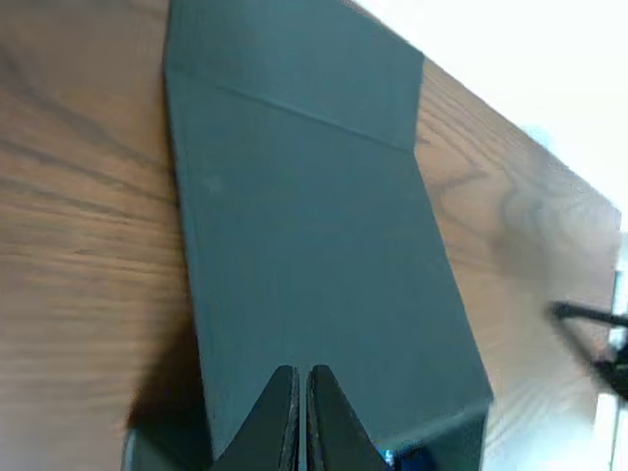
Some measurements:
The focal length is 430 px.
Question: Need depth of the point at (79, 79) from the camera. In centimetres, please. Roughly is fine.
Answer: 16

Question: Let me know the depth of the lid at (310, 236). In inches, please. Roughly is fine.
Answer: 8

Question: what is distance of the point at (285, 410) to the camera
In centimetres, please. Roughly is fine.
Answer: 7

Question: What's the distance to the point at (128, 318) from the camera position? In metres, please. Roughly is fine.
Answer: 0.19

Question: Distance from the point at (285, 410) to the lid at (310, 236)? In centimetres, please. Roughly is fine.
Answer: 14

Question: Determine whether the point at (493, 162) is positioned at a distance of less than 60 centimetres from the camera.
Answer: yes

